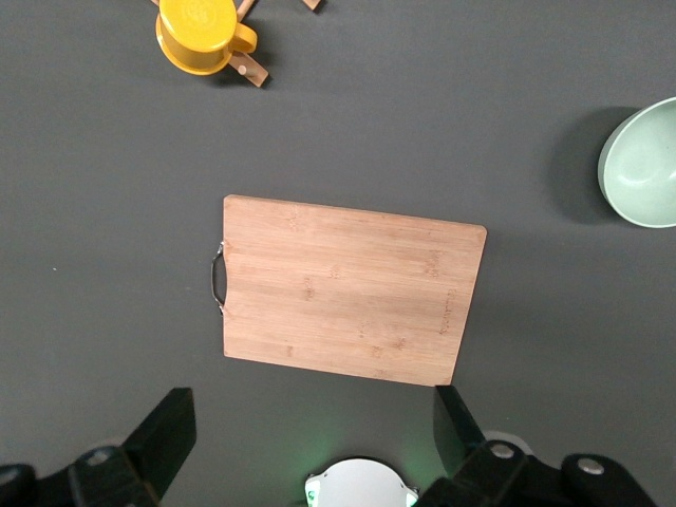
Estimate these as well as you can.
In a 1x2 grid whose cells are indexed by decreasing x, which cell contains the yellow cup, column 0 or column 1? Column 1.
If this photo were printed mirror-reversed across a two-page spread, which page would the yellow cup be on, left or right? Right.
